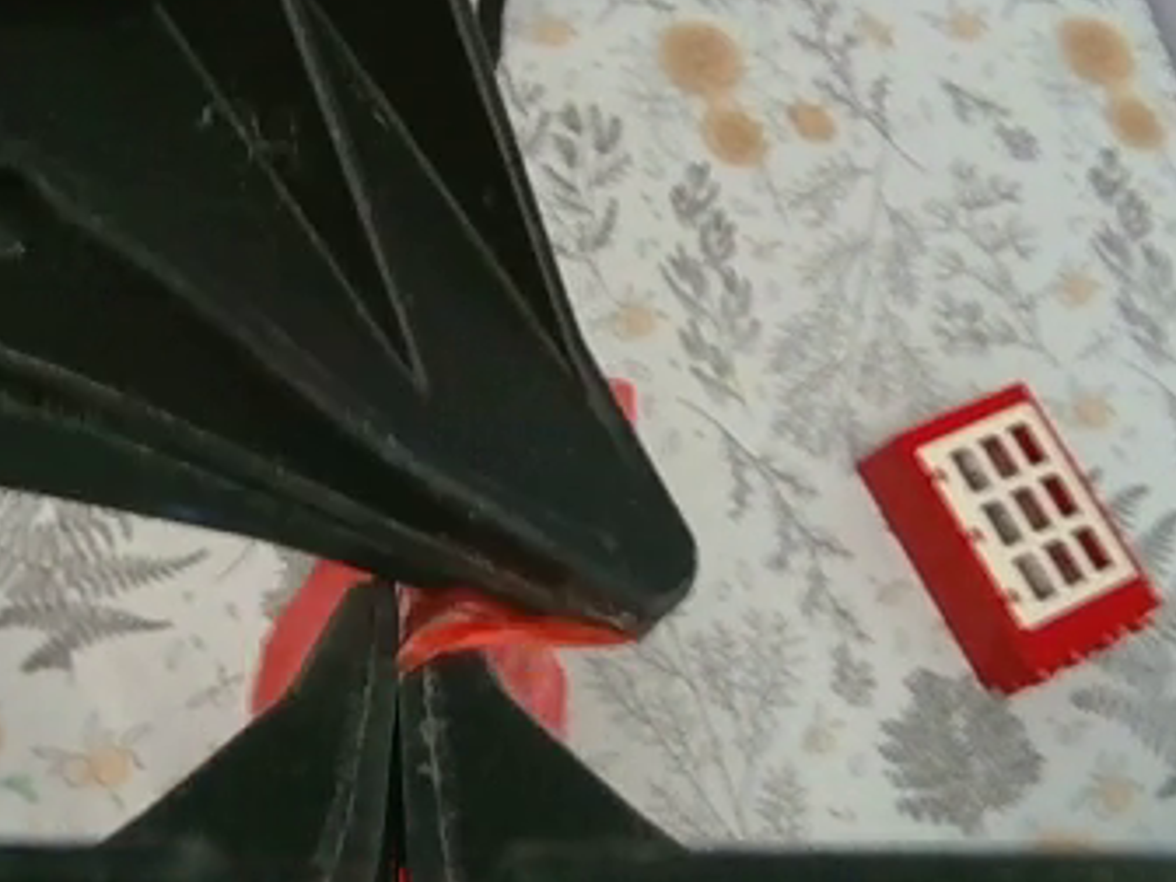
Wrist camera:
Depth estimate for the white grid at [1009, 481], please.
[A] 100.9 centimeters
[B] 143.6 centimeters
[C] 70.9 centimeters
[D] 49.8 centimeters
[D]
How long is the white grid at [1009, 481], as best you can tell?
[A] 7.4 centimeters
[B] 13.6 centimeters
[A]
